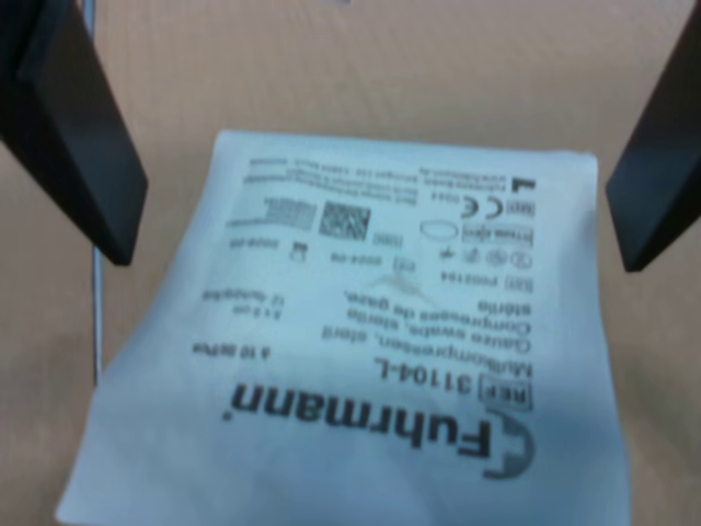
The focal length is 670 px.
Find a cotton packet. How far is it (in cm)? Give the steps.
Pixel: (362, 362)
Edges: (139, 328), (601, 328)
Size in the image = 601 − 139 = 462 px
True size ≈ 7.2 cm
Depth = focal length × true size / size in the image = 670 × 7.2 / 462 = 10.4 cm
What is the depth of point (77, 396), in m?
0.123
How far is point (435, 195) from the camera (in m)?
0.123
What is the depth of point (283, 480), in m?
0.086
